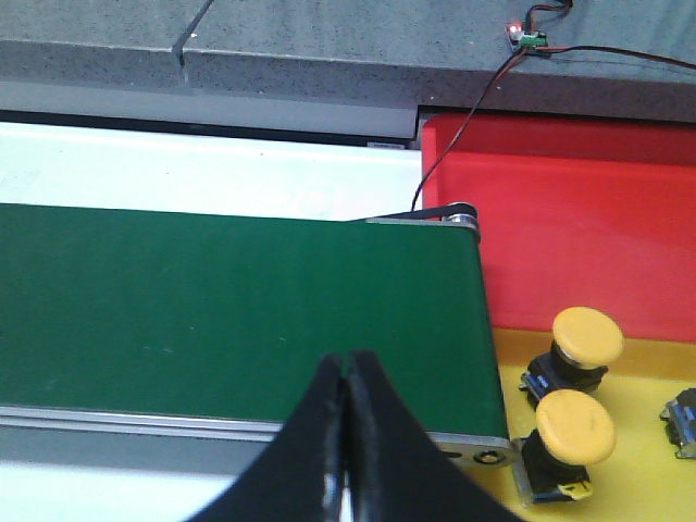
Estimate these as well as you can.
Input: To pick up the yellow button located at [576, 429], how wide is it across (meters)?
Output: Roughly 0.036 m
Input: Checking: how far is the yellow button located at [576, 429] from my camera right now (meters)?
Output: Roughly 0.262 m
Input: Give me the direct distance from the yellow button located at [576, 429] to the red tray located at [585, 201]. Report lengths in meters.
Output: Roughly 0.282 m
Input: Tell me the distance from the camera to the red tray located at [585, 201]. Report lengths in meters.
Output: Roughly 0.489 m
